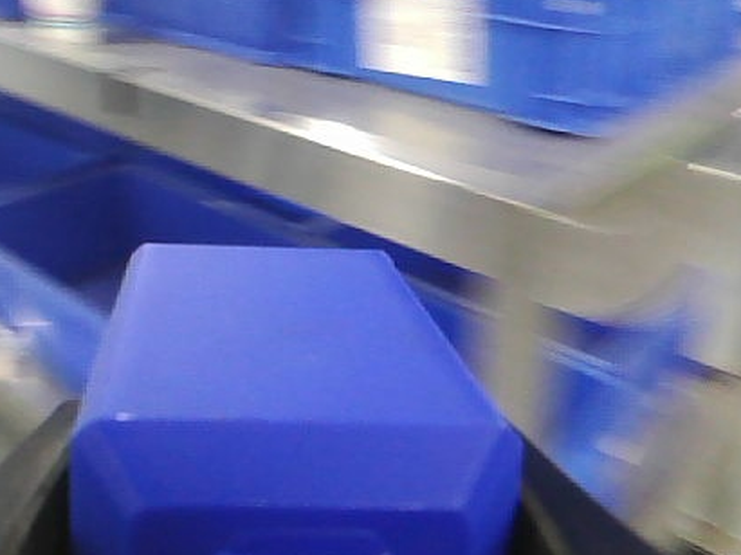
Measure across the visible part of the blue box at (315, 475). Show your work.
True size ~ 4.6 cm
Edges: (71, 475), (520, 475)
Apparent size = 520 - 71 = 449 px
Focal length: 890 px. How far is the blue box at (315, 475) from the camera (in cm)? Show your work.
Distance from the camera = focal length * true size / apparent size = 890 * 4.6 / 449 = 9.1 cm
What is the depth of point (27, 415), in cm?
121.7
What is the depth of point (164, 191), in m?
1.522
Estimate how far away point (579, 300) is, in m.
0.581
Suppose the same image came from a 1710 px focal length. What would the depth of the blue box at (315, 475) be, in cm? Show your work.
Distance from the camera = focal length * true size / apparent size = 1710 * 4.6 / 449 = 17.5 cm
